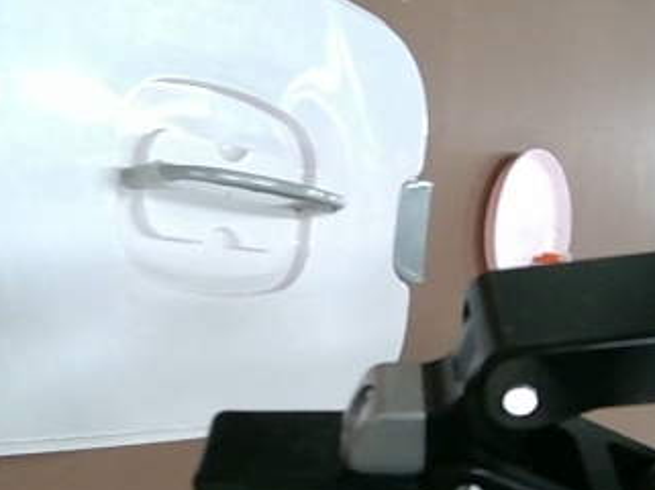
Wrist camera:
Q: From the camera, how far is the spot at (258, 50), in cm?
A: Around 40.0 centimeters.
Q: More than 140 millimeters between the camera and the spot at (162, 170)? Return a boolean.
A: true
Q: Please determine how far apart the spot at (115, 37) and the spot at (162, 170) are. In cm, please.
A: Around 5.7 centimeters.
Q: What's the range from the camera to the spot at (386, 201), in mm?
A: Close to 481 millimeters.
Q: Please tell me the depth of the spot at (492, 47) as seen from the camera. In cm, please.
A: Around 85.2 centimeters.
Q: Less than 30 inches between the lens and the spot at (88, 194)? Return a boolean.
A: true
